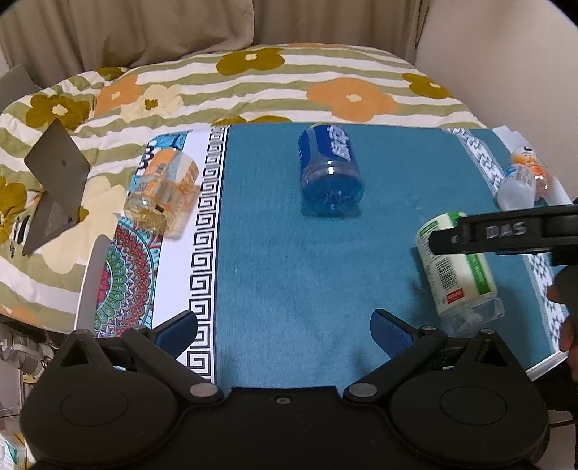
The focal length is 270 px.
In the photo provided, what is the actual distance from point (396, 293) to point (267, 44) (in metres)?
1.381

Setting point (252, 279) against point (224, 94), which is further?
point (224, 94)

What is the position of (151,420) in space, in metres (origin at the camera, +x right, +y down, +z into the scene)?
(-0.029, 0.037, 0.046)

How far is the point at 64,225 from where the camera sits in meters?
0.488

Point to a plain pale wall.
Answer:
(506,54)

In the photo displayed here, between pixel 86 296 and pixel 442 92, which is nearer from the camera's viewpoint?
pixel 86 296

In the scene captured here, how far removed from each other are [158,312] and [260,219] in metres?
0.141

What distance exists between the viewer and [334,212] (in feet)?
0.924

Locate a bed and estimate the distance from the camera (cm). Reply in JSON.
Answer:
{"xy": [252, 83], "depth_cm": 77.4}

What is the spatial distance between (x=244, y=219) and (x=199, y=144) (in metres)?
0.157

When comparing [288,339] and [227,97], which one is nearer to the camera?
[288,339]

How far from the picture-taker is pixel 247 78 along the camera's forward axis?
2.602ft

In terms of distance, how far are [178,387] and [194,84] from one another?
3.375 feet

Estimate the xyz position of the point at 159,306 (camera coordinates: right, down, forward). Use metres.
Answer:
(-0.119, 0.052, 0.235)

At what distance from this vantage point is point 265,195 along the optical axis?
300mm

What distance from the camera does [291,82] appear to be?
0.775 meters

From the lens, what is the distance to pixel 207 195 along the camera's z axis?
11.88 inches

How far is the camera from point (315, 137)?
0.264 meters

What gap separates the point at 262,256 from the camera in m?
0.263
